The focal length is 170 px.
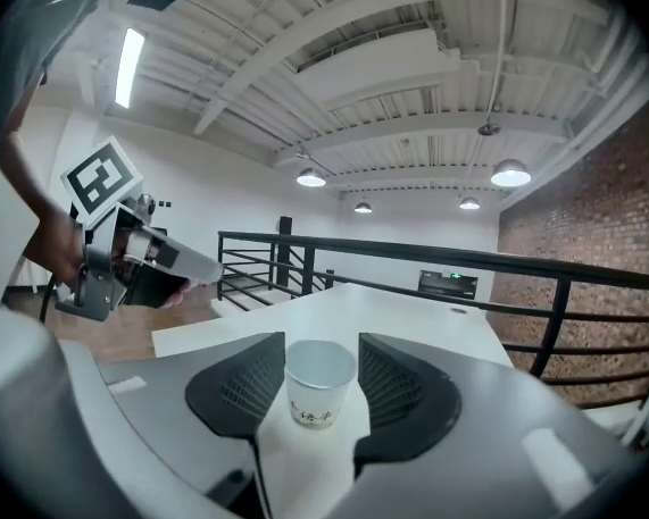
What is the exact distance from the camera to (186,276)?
0.463 feet

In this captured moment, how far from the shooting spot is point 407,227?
17.280ft

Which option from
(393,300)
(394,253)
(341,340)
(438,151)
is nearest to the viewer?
(341,340)

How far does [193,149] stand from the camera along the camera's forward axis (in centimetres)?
240.1

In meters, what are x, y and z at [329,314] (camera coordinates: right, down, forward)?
(0.013, 0.156, 0.479)

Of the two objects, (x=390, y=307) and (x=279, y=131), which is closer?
(x=390, y=307)

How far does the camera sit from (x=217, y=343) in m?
0.270

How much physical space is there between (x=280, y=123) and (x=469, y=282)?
6.513 meters

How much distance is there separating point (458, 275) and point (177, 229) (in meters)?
7.218

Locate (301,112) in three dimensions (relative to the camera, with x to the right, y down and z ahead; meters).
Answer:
(-0.373, -2.477, 2.321)

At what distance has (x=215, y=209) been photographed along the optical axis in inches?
118.37

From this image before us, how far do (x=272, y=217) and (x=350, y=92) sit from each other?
323.2cm

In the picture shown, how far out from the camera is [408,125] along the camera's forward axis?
6.764ft

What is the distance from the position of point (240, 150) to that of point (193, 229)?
1996 millimetres

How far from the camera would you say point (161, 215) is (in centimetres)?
223.7

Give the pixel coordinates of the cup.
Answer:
[319, 383]

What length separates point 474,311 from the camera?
1.671ft

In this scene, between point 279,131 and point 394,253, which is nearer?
point 394,253
